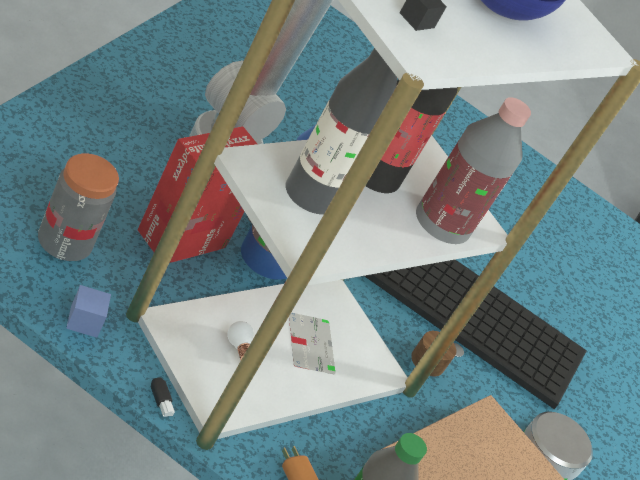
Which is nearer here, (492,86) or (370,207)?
(370,207)

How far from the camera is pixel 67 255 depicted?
1581mm

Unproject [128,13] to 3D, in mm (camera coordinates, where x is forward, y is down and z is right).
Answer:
(3376, -561, -474)

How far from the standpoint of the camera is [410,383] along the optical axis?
1.653 meters

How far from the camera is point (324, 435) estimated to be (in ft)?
5.142

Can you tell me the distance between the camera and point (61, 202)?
153.7cm

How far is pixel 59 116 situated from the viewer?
5.800ft

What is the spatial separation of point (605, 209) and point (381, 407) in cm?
66.8

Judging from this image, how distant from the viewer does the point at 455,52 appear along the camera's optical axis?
3.994ft

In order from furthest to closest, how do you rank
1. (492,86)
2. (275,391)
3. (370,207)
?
(492,86) > (275,391) > (370,207)

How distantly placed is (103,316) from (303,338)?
0.261 meters

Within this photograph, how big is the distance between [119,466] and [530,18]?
1404 mm

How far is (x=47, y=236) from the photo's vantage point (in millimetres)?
1574

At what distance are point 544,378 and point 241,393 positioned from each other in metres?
0.507

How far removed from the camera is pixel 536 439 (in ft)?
5.432

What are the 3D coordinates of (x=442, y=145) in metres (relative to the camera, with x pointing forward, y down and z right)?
(2.074, -0.144, 0.186)
